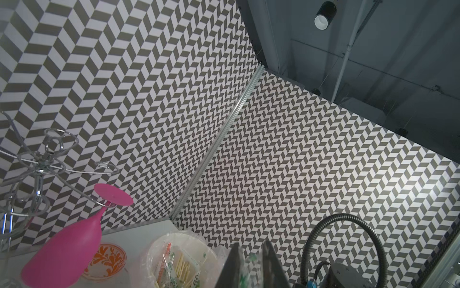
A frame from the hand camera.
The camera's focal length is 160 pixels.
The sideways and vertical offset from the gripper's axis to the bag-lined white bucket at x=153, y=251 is 8.3 in to the left and 10.7 in down.
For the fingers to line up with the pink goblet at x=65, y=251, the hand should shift 13.2 in to the left.
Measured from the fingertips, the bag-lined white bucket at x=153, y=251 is 15.3 in away.
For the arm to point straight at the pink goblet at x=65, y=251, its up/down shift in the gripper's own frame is 7.8 in down.
